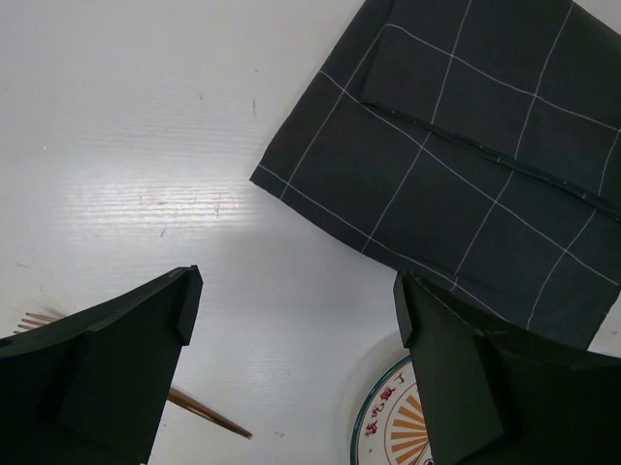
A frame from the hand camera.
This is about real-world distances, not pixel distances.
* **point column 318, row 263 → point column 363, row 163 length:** 10 centimetres
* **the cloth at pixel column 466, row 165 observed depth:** 35 centimetres
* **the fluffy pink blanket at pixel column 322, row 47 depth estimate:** can't see any fluffy pink blanket
